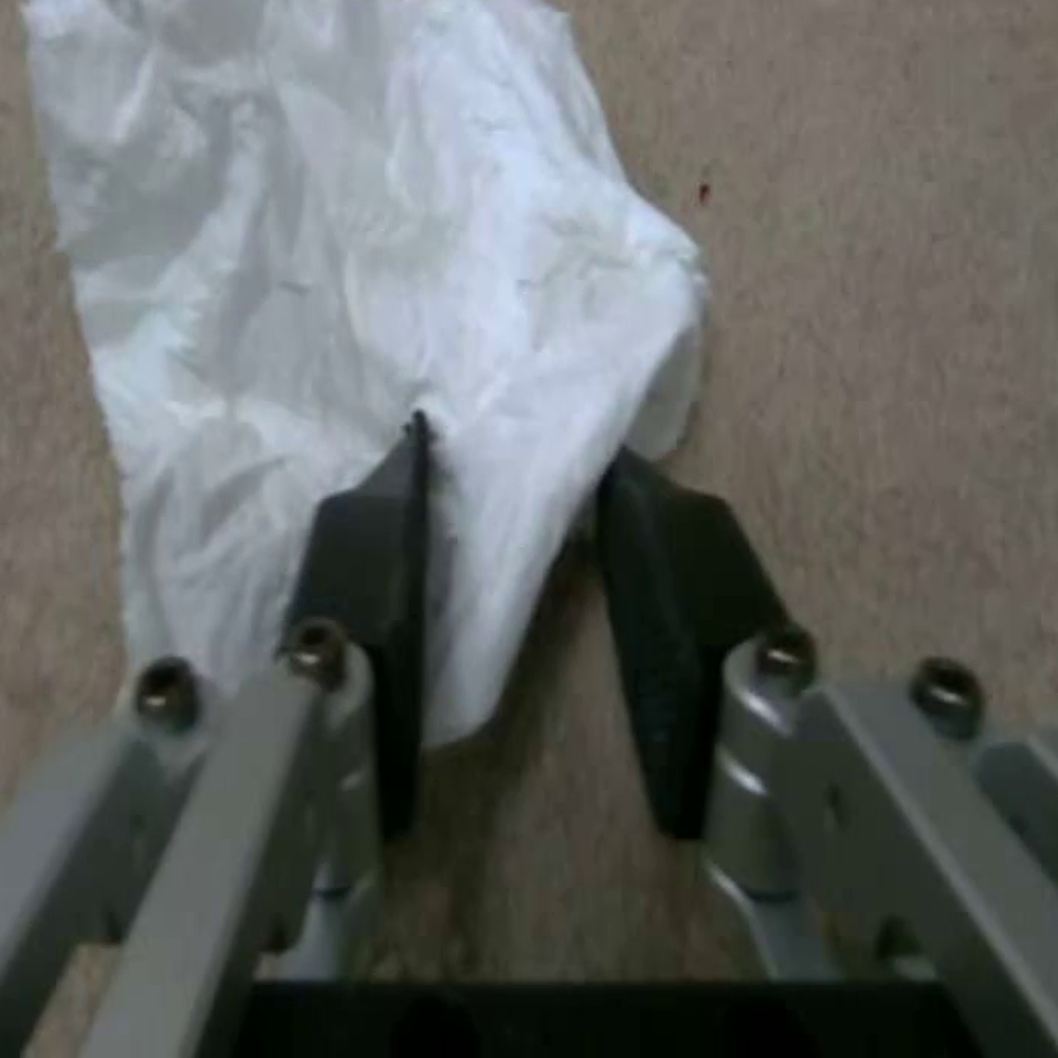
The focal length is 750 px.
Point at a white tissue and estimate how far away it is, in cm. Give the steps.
Location: (348, 209)
Edge pixels: (94, 378), (701, 275)
Span in pixels = sqrt((701 - 94)^2 + (378 - 275)^2) = 616 px
Physical span ≈ 10.8 cm
Distance = focal length * physical span / span in pixels = 750 * 10.8 / 616 = 13.1 cm
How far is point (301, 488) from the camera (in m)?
0.12
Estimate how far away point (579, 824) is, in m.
0.12
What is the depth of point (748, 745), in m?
0.09
